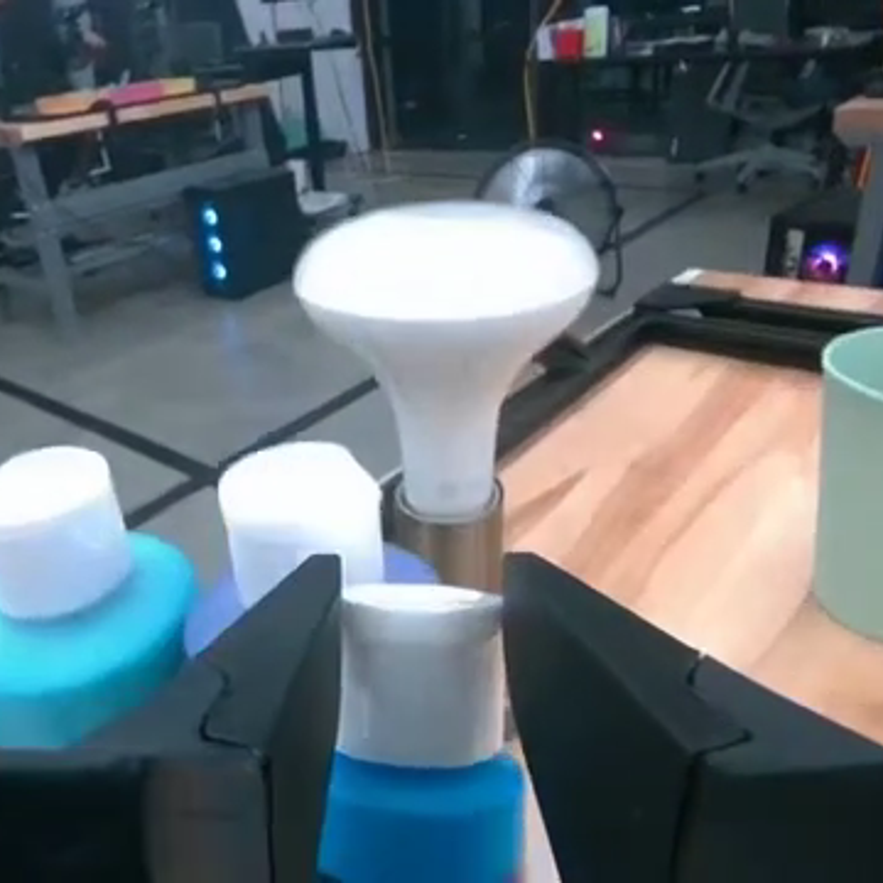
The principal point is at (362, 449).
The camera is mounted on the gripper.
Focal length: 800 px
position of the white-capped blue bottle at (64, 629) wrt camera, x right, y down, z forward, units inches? -2.1, 1.3, 5.7
